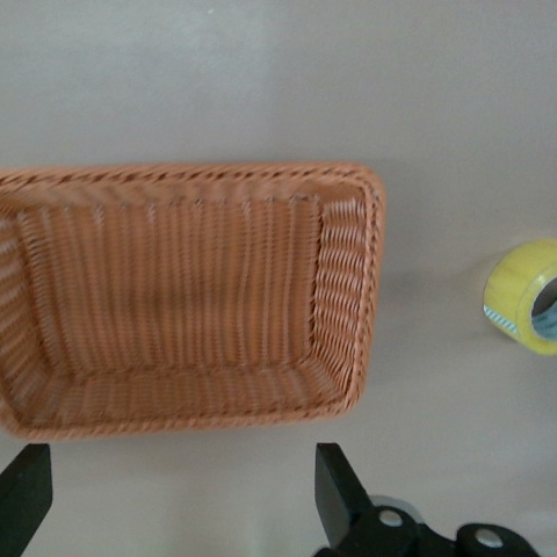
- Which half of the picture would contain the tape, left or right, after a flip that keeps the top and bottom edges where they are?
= left
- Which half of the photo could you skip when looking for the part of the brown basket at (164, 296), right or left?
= right
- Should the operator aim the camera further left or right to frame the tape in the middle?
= right
